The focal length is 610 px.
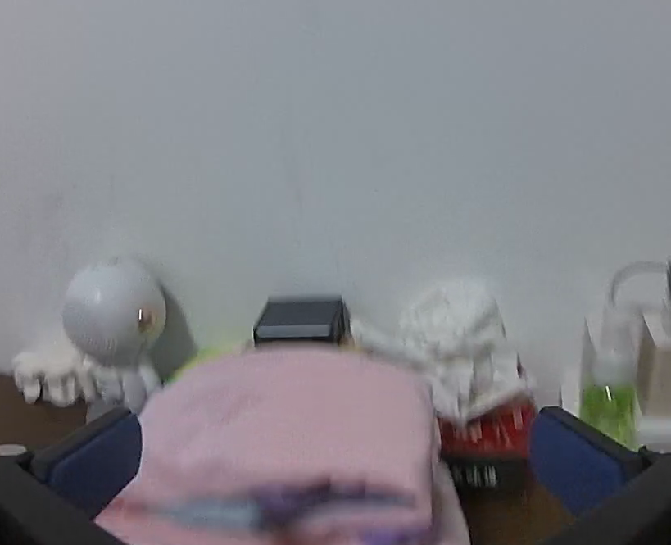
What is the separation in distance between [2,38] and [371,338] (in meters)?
0.407

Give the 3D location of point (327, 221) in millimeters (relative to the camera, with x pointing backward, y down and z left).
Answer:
(-421, -35, 6)

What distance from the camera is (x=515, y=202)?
37.8 cm

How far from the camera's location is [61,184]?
1.572 ft

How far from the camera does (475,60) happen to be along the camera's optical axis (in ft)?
1.170

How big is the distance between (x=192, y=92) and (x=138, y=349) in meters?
0.198

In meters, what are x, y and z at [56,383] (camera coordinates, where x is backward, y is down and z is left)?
(-0.494, 0.099, 0.247)

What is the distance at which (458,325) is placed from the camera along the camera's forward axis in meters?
0.397

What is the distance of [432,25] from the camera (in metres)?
0.357

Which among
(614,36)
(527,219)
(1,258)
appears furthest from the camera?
(1,258)

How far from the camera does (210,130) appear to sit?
1.394 ft

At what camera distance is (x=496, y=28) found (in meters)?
0.346

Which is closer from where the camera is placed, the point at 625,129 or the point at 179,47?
the point at 625,129

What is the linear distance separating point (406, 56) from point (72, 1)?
27.3 cm

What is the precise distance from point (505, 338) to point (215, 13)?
0.303 meters

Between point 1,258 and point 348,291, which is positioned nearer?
point 348,291

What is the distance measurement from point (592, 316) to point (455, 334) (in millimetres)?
94

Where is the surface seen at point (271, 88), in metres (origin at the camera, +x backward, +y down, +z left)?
(-0.401, -0.125, 0.044)

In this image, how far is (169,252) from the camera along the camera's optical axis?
1.536 feet

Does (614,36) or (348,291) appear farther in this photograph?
(348,291)

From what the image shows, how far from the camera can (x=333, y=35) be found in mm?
377

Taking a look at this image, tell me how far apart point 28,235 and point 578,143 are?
463mm

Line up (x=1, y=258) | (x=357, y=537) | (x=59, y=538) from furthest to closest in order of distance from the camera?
(x=1, y=258) > (x=357, y=537) > (x=59, y=538)
